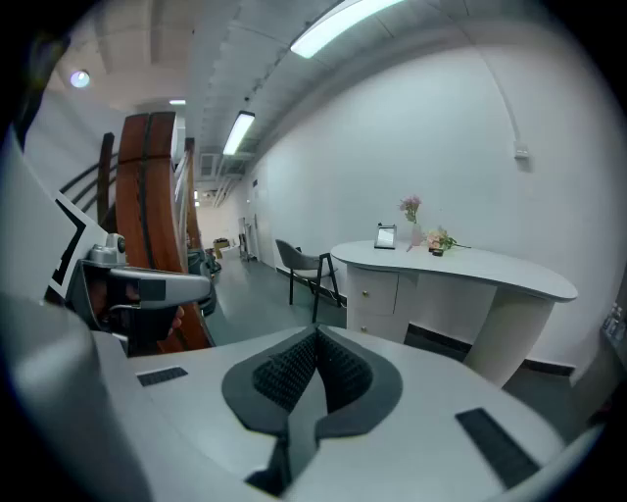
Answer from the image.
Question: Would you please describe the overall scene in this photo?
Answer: The photo shows an indoor space with pale walls, a grey-green floor and long ceiling lights, seen through a wide-angle lens. A white desk with a rounded end stands by the wall with flowers on top, and a grey chair with dark legs is beside it. A tall reddish-brown structure is on the left, and the gripper's pale body and dark jaws fill the foreground.

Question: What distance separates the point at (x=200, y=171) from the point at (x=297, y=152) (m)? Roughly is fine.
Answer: 2.9

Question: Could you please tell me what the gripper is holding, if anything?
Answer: It isn't holding anything.

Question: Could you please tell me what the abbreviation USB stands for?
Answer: Universal Serial Bus.

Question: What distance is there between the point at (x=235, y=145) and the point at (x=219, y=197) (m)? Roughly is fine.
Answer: 2.5

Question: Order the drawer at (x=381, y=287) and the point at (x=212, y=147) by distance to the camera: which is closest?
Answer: drawer at (x=381, y=287)

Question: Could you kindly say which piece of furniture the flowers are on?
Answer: The white desk.

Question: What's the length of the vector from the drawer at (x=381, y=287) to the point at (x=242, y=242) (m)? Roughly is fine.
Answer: 4.1

